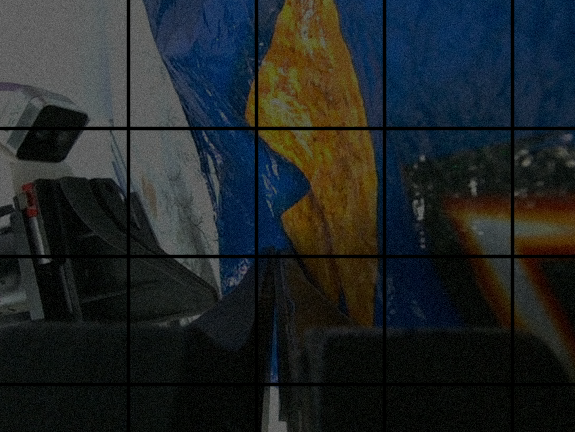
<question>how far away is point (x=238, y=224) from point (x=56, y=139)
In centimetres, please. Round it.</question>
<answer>17 centimeters</answer>
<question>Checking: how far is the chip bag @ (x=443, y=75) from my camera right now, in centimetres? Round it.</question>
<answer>8 centimeters</answer>
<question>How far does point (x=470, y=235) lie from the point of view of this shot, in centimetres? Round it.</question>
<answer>8 centimeters</answer>
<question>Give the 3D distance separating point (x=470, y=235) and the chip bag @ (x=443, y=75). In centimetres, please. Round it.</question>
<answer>3 centimeters</answer>
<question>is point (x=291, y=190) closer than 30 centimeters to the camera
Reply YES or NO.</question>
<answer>YES</answer>
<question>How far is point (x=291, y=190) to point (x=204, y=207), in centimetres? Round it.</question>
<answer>13 centimeters</answer>
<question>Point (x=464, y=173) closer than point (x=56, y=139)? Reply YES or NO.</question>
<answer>YES</answer>
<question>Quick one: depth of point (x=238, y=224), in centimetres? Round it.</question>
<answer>18 centimeters</answer>
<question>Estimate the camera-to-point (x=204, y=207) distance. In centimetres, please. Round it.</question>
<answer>25 centimeters</answer>
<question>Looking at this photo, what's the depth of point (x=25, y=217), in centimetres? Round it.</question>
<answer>24 centimeters</answer>
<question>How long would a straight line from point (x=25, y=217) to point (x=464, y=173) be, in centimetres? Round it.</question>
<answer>24 centimeters</answer>
